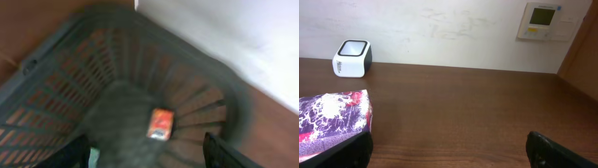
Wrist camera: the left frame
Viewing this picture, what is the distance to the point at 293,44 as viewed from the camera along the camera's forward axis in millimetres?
386

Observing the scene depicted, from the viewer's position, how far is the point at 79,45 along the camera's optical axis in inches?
10.31

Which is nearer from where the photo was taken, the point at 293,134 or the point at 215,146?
the point at 215,146

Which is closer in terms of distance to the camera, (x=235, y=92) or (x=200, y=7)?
(x=235, y=92)

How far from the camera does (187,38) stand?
0.59 m

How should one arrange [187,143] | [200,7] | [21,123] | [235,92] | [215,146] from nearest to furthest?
[215,146]
[235,92]
[21,123]
[187,143]
[200,7]

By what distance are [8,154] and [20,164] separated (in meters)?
0.06

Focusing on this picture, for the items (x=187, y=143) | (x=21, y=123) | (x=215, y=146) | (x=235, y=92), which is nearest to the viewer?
(x=215, y=146)

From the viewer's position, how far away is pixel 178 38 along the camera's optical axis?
24.6 cm

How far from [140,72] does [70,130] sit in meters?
0.23

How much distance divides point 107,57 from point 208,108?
9.11 inches

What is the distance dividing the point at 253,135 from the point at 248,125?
0.36m

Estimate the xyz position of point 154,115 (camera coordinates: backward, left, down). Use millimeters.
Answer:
(-432, -14, 85)

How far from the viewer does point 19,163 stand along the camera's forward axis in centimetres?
30.0

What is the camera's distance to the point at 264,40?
41.6 cm

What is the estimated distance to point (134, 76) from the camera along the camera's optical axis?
0.42 m

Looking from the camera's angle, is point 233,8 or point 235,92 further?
point 233,8

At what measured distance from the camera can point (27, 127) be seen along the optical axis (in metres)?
0.27

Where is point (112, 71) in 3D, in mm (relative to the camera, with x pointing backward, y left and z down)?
(-407, 95, -31)

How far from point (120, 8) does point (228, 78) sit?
0.20 meters

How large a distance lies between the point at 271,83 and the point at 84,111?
57.9 cm

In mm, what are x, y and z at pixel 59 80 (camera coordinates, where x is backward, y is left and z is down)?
(-267, 153, -5)

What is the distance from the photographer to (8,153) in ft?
0.86
